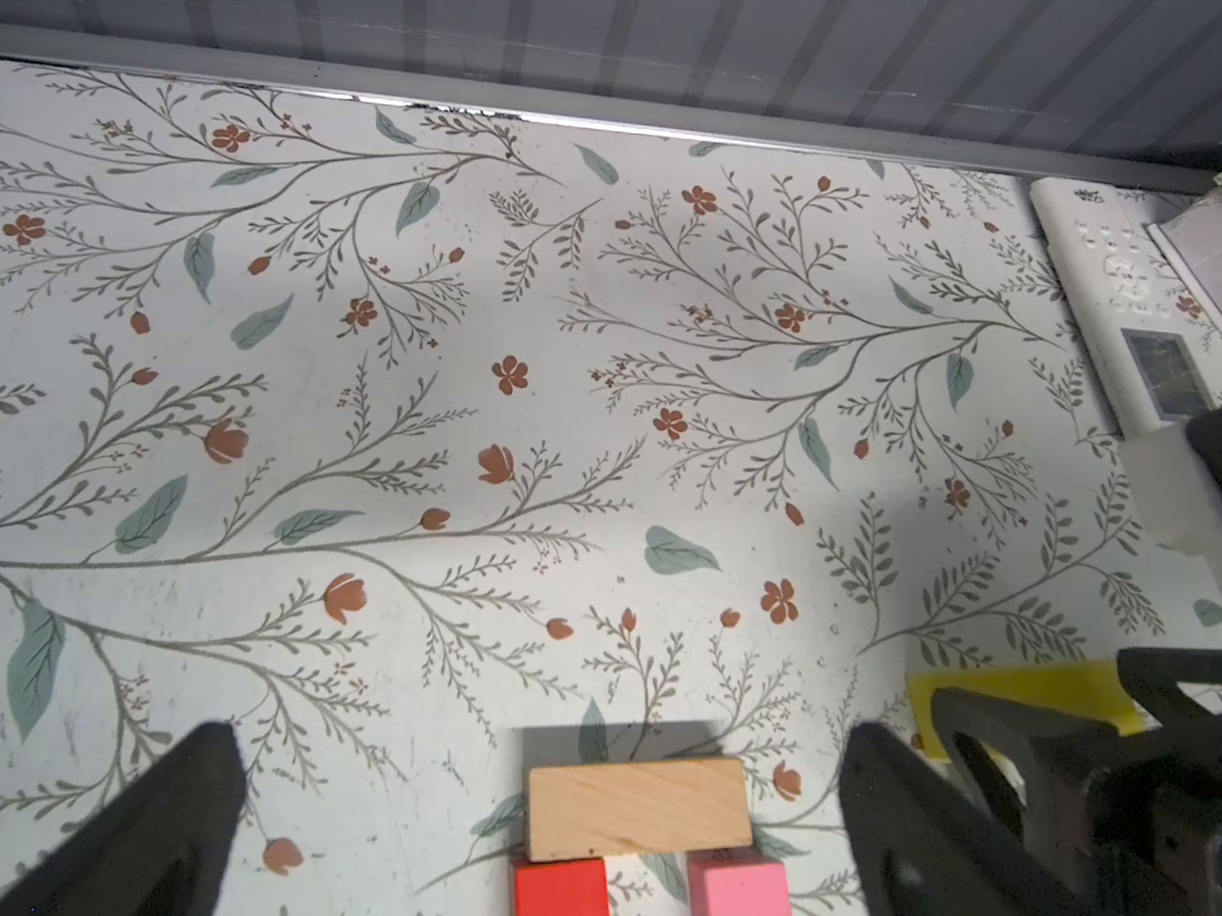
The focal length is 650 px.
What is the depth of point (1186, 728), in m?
0.168
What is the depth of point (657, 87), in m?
0.399
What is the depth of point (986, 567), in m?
0.289
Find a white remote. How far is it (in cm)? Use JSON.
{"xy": [1165, 361], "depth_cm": 33.5}
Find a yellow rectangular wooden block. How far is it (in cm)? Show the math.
Location: (644, 807)
Edge pixels: (529, 815), (746, 800)
Apparent size = sqrt((746 - 529)^2 + (815 - 800)^2) = 218 px
Actual size: about 7.4 cm
Distance = focal length * actual size / apparent size = 650 * 7.4 / 218 = 22.1 cm
